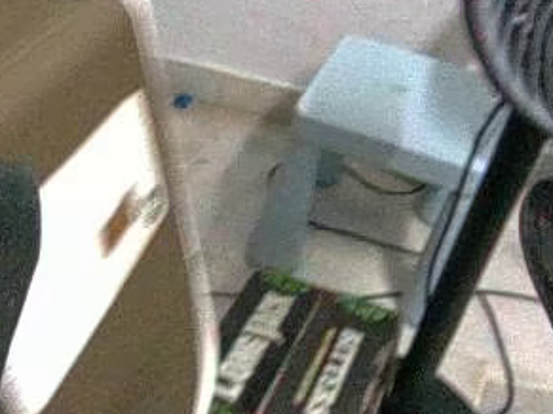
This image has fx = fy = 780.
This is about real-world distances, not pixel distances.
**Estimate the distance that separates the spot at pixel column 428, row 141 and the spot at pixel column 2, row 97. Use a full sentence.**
A straight line from the spot at pixel column 428, row 141 to the spot at pixel column 2, row 97 would be 88.2 centimetres long.

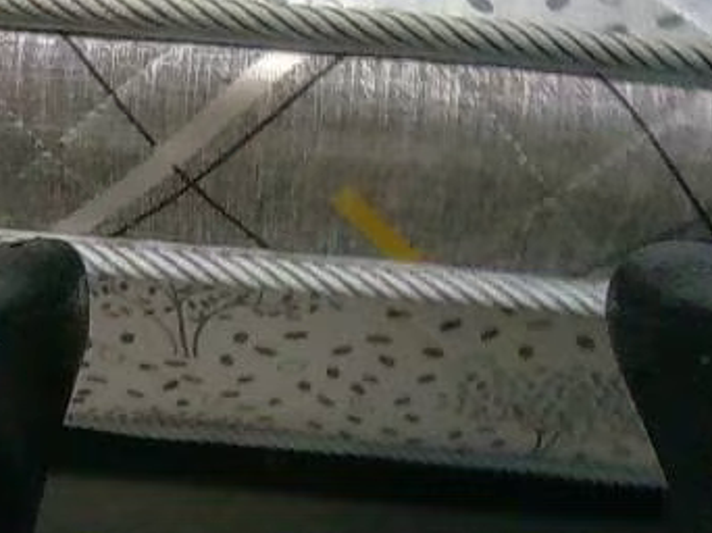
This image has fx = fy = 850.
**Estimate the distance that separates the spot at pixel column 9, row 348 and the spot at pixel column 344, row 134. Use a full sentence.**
A straight line from the spot at pixel column 9, row 348 to the spot at pixel column 344, row 134 would be 15.3 centimetres long.

